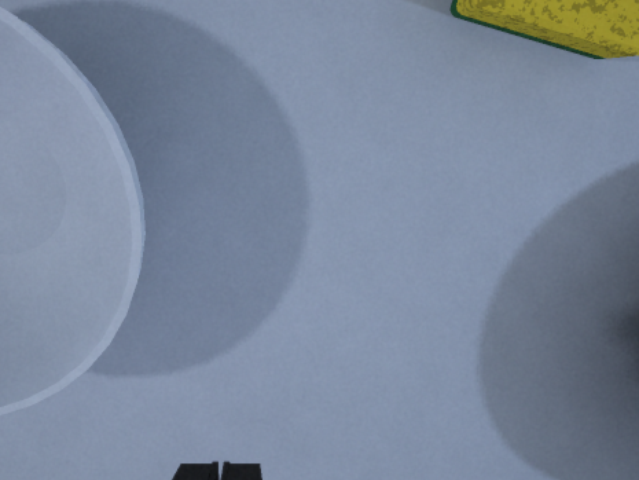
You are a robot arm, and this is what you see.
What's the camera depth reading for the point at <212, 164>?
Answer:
About 20.8 centimeters.
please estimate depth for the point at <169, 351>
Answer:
About 23.1 centimeters.
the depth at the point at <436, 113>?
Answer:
About 21.1 centimeters.
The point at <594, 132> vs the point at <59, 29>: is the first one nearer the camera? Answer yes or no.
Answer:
No.
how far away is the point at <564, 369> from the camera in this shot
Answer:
About 25.3 centimeters.
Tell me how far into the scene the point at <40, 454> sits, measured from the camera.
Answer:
About 24.0 centimeters.
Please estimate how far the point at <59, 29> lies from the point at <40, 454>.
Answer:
About 19.9 centimeters.
